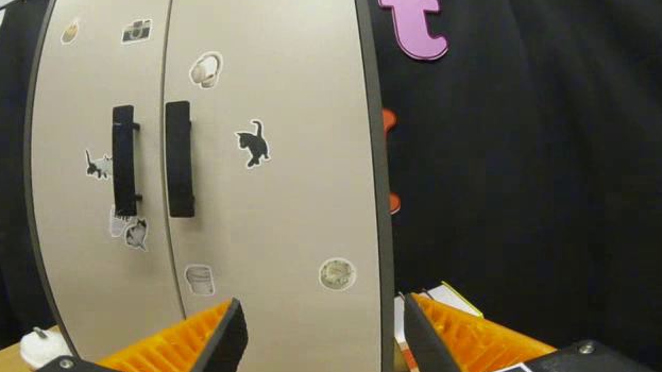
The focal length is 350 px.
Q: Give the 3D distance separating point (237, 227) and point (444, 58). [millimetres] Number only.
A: 787
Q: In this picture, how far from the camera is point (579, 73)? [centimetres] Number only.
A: 67.8
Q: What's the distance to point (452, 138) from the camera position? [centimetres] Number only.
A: 86.0
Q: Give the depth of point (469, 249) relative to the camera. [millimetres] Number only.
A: 866
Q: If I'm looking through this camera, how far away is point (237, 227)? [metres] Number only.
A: 0.370
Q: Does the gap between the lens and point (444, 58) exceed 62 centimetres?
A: Yep.
